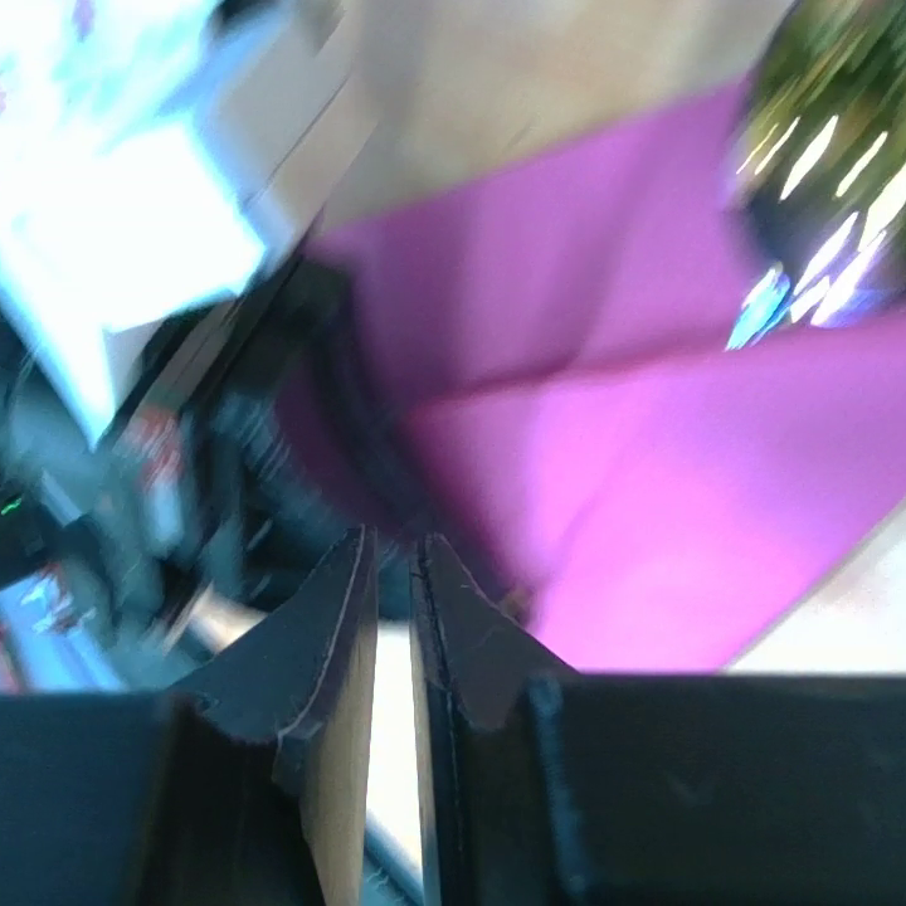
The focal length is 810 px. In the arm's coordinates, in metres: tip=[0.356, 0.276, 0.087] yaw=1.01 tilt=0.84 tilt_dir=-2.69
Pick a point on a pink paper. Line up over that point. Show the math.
Pink paper: at (670, 473)
Spot straight below the gripper: (597, 419)
Offset right in the picture ≈ 0.020 m
Offset up in the picture ≈ -0.007 m
Picture right, in the arm's axes = (cos(yaw), sin(yaw)) = (cos(1.01), sin(1.01)) = (0.532, 0.847)
Picture up, in the arm's axes = (-sin(yaw), cos(yaw)) = (-0.847, 0.532)
Move = offset right × picture right + offset up × picture up = 0.020 × (0.532, 0.847) + (-0.007) × (-0.847, 0.532) = (0.017, 0.013) m
Target = tip + move = (0.356, 0.276) + (0.017, 0.013) = (0.373, 0.289) m
Length of the move = √(0.017² + 0.013²) = 0.021 m
Lined up to begin with (within 0.02 m)? 0.021 ≥ 0.02, so no
